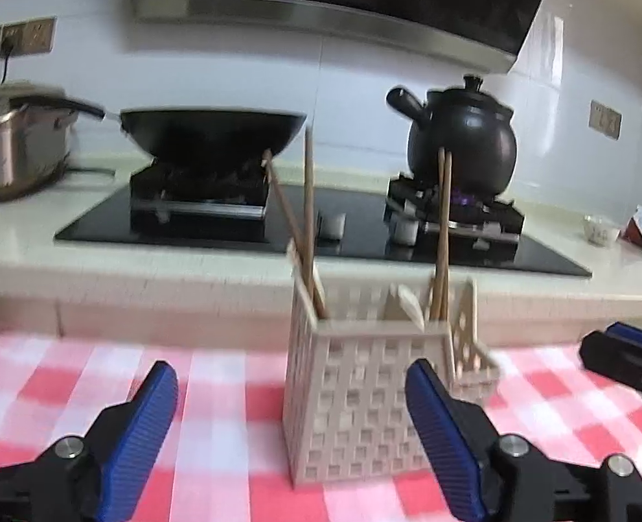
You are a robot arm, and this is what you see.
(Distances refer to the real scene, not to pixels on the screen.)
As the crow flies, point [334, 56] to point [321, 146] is 223 millimetres.
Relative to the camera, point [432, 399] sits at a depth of 101 millimetres.
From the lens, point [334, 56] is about 861 millimetres away.
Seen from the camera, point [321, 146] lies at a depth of 934 millimetres.
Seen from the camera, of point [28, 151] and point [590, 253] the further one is point [590, 253].
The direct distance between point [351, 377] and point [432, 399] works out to 134 millimetres.
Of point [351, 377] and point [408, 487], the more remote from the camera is point [408, 487].
